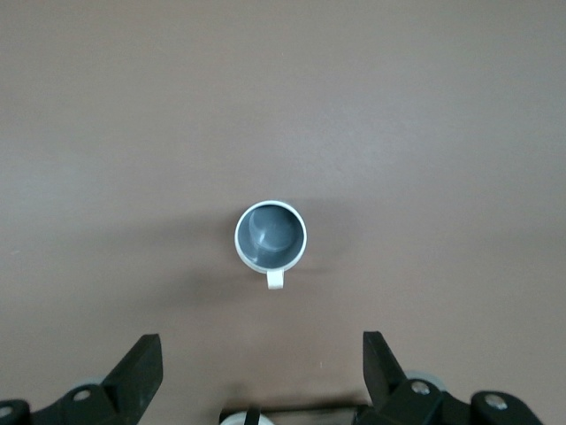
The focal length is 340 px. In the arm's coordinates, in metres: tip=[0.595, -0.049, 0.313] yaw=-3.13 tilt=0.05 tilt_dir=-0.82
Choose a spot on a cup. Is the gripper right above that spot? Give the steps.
Cup: pixel (270, 236)
Spot straight below the gripper: (283, 240)
Error right in the picture ~ -0.018 m
Error up in the picture ~ 0.005 m
Picture right, in the arm's axes = (cos(yaw), sin(yaw)) = (cos(-3.13), sin(-3.13)) = (-1.000, -0.012)
Picture up, in the arm's axes = (-sin(yaw), cos(yaw)) = (0.012, -1.000)
Move = error right * picture right + error up * picture up = -0.018 * (-1.000, -0.012) + 0.005 * (0.012, -1.000) = (0.018, -0.005) m
Target = tip + move = (0.595, -0.049) + (0.018, -0.005) = (0.613, -0.054) m
Length of the move = sqrt(0.018**2 + (-0.005)**2) = 0.019 m
Lined up (within 0.02 m)? 0.019 < 0.02, so yes
